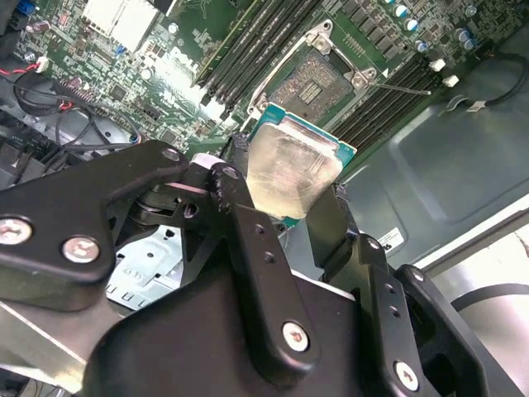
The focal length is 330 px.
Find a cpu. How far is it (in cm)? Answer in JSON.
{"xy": [289, 169], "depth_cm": 14.5}
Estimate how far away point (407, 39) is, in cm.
26.6
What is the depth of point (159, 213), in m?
0.102
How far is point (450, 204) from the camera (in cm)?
22.4
